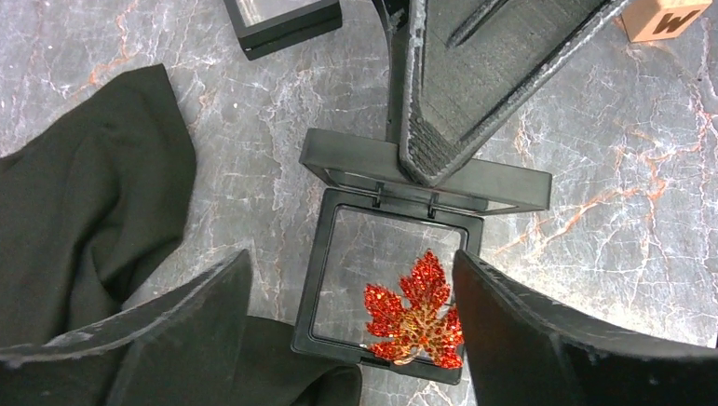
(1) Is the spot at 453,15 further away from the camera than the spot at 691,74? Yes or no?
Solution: no
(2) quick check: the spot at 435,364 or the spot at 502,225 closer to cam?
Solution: spot at 435,364
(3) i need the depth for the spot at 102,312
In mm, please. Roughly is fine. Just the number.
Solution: 197
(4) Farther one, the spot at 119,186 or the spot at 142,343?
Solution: spot at 119,186
